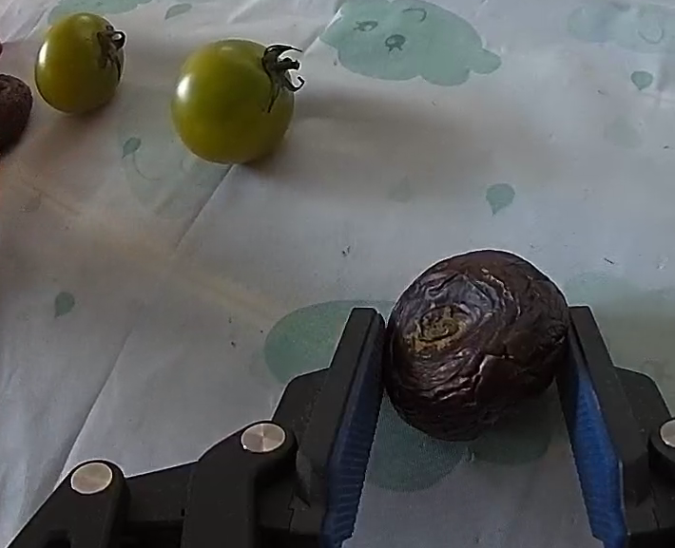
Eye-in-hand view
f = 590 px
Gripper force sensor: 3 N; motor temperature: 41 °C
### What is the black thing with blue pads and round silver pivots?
It is a two-fingered robotic gripper.

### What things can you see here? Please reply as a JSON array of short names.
["green tomatoes", "dark wrinkled fruit", "gripper", "patterned tablecloth"]

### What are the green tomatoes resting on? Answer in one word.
Tablecloth

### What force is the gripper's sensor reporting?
The gripper force sensor reads 3 N.

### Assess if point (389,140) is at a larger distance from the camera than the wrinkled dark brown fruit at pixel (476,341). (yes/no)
Yes

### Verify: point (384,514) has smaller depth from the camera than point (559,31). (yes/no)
Yes

